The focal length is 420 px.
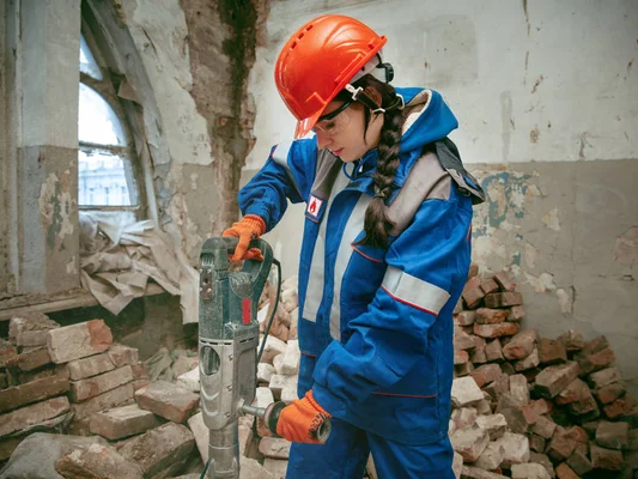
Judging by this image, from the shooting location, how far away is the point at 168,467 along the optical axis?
2.10 m

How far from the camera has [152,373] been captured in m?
3.16

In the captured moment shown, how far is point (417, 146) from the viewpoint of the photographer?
1.25 m

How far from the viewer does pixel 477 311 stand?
301 cm

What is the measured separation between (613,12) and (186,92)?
3246 mm

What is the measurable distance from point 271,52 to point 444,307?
141 inches

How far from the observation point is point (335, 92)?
3.95 feet

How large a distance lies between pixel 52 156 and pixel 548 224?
3.38 m

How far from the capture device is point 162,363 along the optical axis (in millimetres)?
3254

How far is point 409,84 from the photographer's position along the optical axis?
135 inches

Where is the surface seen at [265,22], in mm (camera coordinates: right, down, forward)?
(-525, -2116, 4117)

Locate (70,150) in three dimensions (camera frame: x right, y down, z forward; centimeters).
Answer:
(-164, -59, 278)

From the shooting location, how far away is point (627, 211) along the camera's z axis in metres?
2.78

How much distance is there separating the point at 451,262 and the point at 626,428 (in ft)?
7.65

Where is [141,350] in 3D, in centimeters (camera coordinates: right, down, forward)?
(-140, 87, 334)

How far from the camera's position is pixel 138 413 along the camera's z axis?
2323 millimetres

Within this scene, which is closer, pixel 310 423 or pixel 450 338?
pixel 310 423

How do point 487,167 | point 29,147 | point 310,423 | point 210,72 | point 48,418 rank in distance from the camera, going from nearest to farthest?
1. point 310,423
2. point 48,418
3. point 29,147
4. point 487,167
5. point 210,72

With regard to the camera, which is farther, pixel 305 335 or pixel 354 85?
pixel 305 335

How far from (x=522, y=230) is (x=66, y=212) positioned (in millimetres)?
3179

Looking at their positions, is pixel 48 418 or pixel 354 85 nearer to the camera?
pixel 354 85

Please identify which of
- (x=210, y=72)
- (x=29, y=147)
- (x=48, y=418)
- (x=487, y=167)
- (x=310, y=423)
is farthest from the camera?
(x=210, y=72)

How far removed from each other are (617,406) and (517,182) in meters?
1.60
